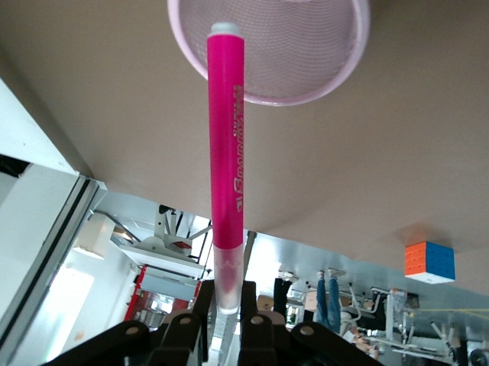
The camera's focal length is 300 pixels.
[request] Does the pink marker or the pink cup sit farther from the camera?
a) the pink marker
b) the pink cup
[reply] b) the pink cup
[request] What's the 3D distance the pink marker at pixel (x=227, y=152) to the pink cup at pixel (x=306, y=72)?
a) 19.4 centimeters
b) 9.3 centimeters
[reply] b) 9.3 centimeters
[request] Does the pink marker stretch wider than 3 centimeters?
a) No
b) Yes
[reply] a) No
[request] I'm curious how long the pink marker is.
a) 46.3 centimeters
b) 24.4 centimeters
c) 12.9 centimeters
d) 6.8 centimeters
[reply] c) 12.9 centimeters
